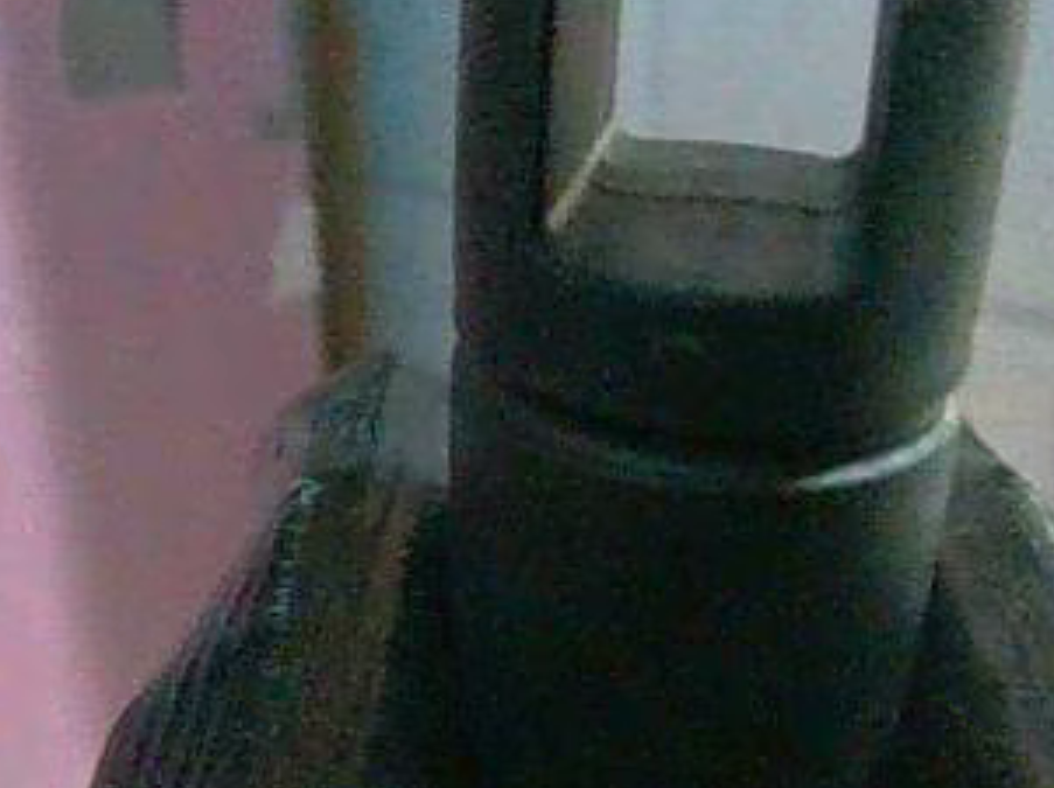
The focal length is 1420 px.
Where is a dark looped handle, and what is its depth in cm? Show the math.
Pixel: (765, 302)
Endpoints: (468, 1), (1008, 83)
Apparent size = √((1008 - 468)² + (83 - 1)²) = 546 px
Real size ≈ 2.2 cm
Distance from the camera = focal length · real size / apparent size = 1420 · 2.2 / 546 = 5.7 cm
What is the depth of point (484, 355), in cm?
6.2
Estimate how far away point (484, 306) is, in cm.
6.2
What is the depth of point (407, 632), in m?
0.065
